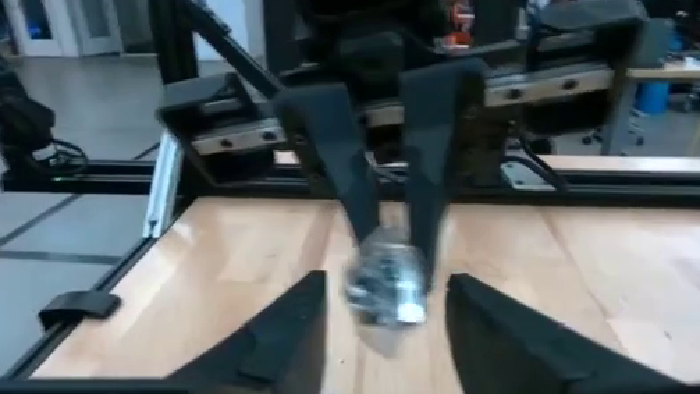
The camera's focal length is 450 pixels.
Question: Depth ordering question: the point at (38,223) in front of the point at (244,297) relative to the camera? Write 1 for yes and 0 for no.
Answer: 0

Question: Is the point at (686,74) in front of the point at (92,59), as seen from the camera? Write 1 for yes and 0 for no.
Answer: 1

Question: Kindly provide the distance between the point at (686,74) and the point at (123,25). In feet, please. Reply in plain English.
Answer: Close to 17.9 feet.

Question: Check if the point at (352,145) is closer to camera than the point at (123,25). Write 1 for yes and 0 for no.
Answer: 1

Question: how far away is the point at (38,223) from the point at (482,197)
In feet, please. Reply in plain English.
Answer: It's about 8.1 feet.

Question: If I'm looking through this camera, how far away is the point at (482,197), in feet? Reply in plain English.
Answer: It's 1.7 feet away.

